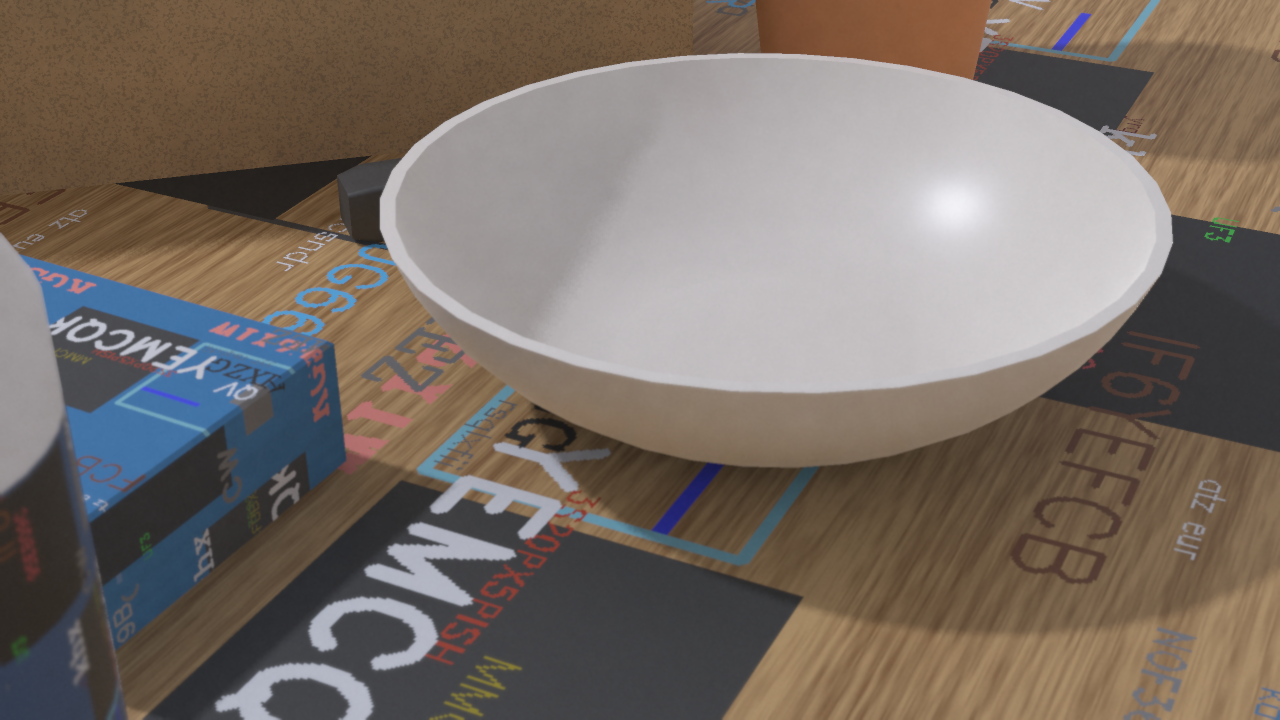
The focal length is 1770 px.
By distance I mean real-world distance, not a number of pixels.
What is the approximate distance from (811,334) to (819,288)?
0.021 meters

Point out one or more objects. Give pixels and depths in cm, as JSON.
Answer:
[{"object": "bowl", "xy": [774, 251], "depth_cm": 40.1}]

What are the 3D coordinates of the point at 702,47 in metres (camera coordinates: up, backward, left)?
(0.093, -0.530, -0.019)

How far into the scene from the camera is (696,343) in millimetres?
367

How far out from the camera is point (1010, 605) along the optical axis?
29.8 cm

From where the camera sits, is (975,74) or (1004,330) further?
(975,74)

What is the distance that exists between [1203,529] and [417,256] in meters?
0.155

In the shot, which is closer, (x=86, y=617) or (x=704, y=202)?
(x=86, y=617)

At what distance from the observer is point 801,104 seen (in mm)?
411

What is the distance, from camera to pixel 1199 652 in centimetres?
28.7

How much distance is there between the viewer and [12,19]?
42.2 cm

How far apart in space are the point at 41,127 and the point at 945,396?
254mm

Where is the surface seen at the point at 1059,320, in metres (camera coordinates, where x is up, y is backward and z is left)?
(0.008, -0.350, -0.083)

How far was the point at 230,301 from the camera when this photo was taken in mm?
393

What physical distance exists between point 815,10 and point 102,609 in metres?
0.296

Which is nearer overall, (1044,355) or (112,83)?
(1044,355)

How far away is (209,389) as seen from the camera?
12.12 inches

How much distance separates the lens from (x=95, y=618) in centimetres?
21.0
